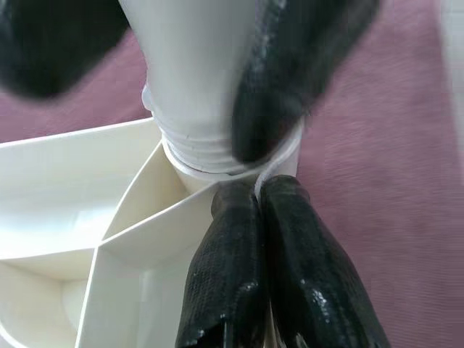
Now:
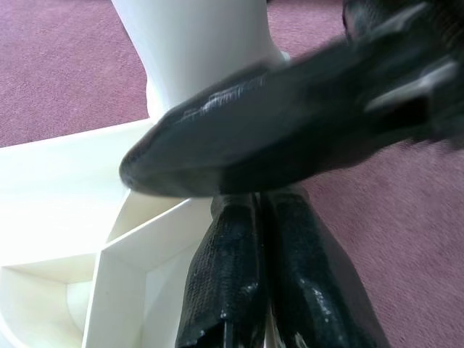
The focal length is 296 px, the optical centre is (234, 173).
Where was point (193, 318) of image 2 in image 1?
on the gripper
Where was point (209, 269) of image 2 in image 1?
on the gripper
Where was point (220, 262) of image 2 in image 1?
on the gripper
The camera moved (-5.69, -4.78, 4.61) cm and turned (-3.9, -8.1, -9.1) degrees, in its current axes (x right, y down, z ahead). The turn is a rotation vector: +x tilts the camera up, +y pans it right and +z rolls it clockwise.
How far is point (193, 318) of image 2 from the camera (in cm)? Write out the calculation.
Same point in image 1: it moves with the camera, so can't triangulate
Estimated depth ≈ 5.5 cm
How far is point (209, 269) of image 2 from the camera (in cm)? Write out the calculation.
Same point in image 1: it moves with the camera, so can't triangulate
Estimated depth ≈ 5.9 cm
